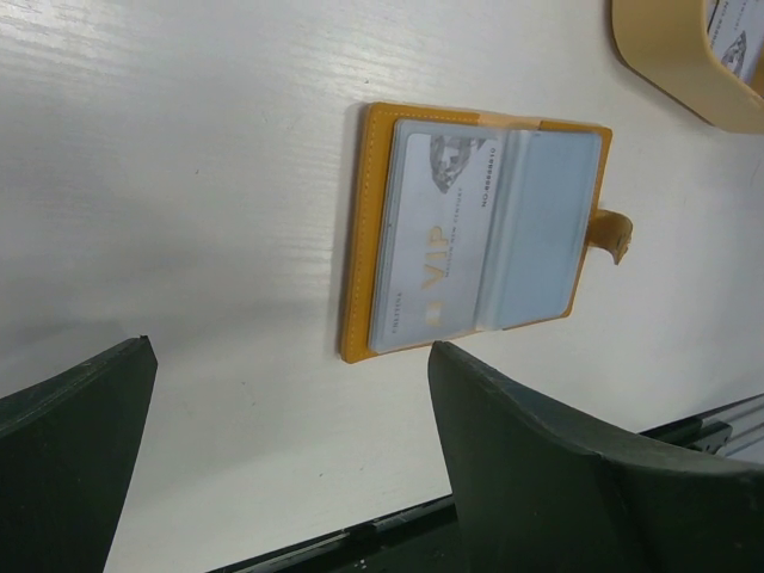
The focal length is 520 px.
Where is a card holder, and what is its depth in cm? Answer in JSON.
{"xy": [479, 215], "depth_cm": 22.4}
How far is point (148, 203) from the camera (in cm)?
16.1
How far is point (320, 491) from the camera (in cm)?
24.2
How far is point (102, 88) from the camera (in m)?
0.145
